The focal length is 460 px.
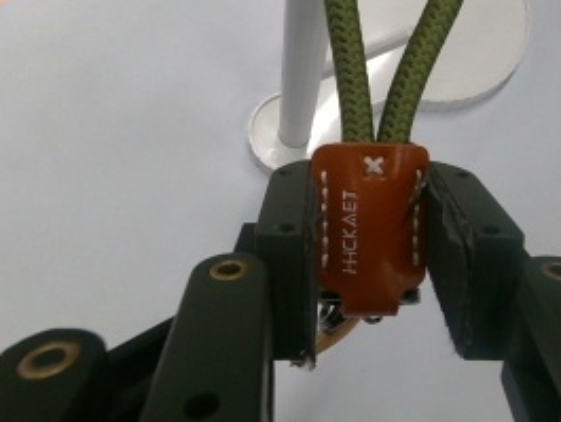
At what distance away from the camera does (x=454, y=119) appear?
1.020 feet

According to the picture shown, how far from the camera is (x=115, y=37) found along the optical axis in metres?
0.316

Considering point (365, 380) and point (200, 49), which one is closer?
point (365, 380)

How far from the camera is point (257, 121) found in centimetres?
29.6

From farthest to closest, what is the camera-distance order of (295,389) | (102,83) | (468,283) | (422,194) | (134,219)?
(102,83) → (134,219) → (295,389) → (422,194) → (468,283)

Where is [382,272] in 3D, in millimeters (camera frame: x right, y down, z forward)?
(21, 13, 94)

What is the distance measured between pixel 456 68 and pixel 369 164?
255 millimetres

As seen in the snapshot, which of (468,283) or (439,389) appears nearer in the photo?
(468,283)

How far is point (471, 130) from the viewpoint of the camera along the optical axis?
0.309 metres

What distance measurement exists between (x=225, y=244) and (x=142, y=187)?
0.201 feet

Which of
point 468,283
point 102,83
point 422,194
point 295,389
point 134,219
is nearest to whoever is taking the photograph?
point 468,283

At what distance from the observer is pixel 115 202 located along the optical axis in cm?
28.8

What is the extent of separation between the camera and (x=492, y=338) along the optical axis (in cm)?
7.6

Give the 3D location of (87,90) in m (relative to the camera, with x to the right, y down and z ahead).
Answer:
(-0.120, -0.076, 0.305)

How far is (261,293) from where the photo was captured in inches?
2.72

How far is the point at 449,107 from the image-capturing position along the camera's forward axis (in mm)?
307

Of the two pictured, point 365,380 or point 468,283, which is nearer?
point 468,283

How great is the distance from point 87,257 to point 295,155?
13.5 cm

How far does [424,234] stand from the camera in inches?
3.80

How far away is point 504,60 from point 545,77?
42 millimetres

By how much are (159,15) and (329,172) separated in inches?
10.81

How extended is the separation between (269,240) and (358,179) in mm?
27

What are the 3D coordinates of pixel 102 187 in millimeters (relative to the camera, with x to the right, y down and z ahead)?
(-105, -14, 290)
